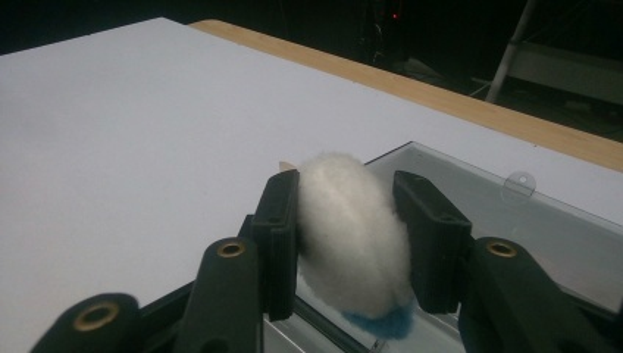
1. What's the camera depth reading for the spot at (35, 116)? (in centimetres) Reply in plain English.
I'd estimate 31.5 cm.
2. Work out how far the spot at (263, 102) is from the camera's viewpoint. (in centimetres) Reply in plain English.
Approximately 34.8 cm.
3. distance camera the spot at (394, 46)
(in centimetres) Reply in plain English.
The depth is 201.0 cm.
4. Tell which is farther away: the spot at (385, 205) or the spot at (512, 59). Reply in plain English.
It's the spot at (512, 59).
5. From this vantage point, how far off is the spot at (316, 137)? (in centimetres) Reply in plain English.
About 29.8 cm from the camera.
